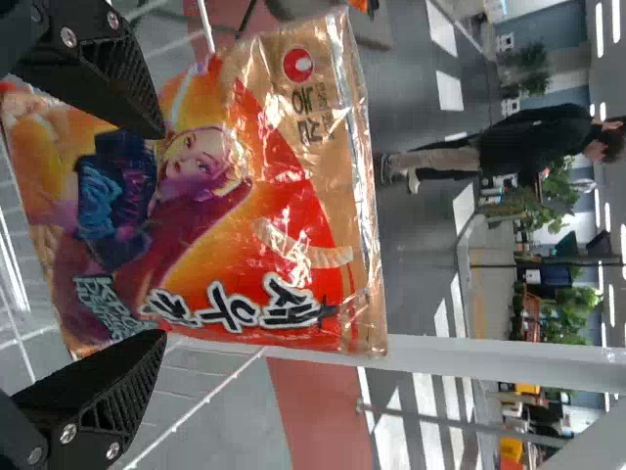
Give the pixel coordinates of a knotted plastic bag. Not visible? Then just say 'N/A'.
N/A
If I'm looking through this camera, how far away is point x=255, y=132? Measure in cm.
17.7 cm.
